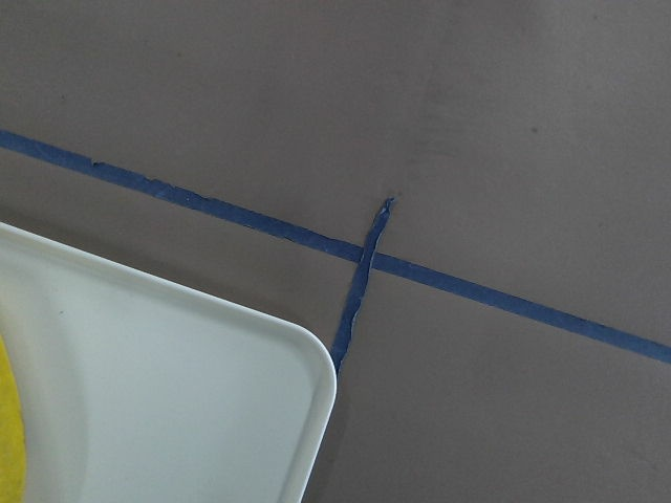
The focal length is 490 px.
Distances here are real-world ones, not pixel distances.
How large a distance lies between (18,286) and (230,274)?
0.372ft

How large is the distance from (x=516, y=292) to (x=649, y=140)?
0.137m

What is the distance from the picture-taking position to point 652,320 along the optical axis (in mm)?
301

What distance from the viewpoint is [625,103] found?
0.316 m

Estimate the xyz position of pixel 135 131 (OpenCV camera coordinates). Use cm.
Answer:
(-11.6, -7.1, 28.3)

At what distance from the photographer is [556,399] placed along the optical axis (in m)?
0.289

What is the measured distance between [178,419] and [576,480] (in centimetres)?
23.1

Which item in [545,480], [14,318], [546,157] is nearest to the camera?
[14,318]

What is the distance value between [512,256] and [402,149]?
9.3 centimetres

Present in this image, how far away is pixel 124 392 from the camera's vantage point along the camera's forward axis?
264 mm

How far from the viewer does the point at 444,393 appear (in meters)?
0.283

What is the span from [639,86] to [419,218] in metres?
0.175

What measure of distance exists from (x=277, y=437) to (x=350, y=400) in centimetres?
4.5

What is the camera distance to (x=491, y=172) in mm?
301

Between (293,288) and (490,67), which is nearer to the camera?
(293,288)

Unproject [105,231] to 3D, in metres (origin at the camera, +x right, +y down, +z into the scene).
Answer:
(-0.130, -0.013, 0.275)

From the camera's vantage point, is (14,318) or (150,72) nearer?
(14,318)

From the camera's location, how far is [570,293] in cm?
29.7

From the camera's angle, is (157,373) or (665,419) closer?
(157,373)

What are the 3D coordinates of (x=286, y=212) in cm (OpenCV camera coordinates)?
(-2.9, -2.5, 28.6)

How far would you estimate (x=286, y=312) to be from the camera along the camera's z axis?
27.9cm

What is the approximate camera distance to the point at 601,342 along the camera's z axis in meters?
0.296

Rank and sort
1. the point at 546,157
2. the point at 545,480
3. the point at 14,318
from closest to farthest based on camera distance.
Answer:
1. the point at 14,318
2. the point at 545,480
3. the point at 546,157
